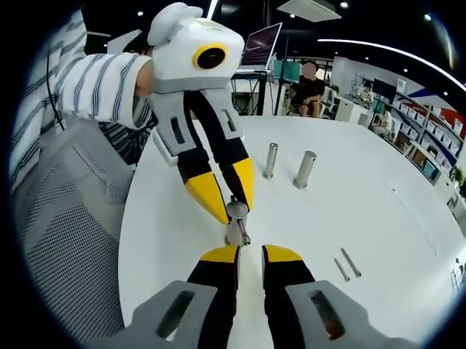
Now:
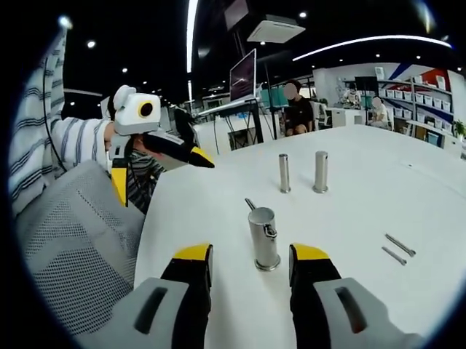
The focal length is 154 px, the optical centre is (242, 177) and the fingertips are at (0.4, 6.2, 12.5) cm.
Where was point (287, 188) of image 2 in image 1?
[269, 174]
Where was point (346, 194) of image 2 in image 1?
[321, 197]
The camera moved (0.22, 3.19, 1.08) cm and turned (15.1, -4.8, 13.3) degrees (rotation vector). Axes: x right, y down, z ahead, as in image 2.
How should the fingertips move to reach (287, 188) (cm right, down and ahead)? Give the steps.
In image 1: (269, 174)
Lens distortion: small
Corrected for the turn = (269, 174) rotated by (-15.1, 4.8, -13.3) degrees = (287, 207)
Disparity in y = 207 − 188 = 19 px
Pixels from centre = 207 − 177 = 30 px
Depth = (focal length × move down − pixels from centre × move ahead) ÷ disparity = (154 × 3.19 − 30 × 1.08) ÷ 19 = (491.26 − 32.4) ÷ 19 = 458.86 ÷ 19 = 24.2 cm
Right of the camera = (x − centre x) × depth ÷ focal length = (287 − 242) × 24.2 ÷ 154 = 7.1 cm
Down from the camera = (y − centre y) × depth ÷ focal length = (188 − 177) × 24.2 ÷ 154 = 1.7 cm
Offset = (right, down, depth) − fingertips = (7.1, 1.7, 24.2) − (0.4, 6.2, 12.5) = (6.7, -4.5, 11.7) cm
Between the fingers? no
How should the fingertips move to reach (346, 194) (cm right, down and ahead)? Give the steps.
In image 1: (321, 197)
Lens distortion: too large to triangulate
Estimated depth ≈ 20.2 cm
Right of the camera ≈ 16.2 cm
Down from the camera ≈ 2.7 cm
Offset = (right, down, depth) − fingertips = (16.2, 2.7, 20.2) − (0.4, 6.2, 12.5) = (15.8, -3.5, 7.7) cm
Between the fingers? no
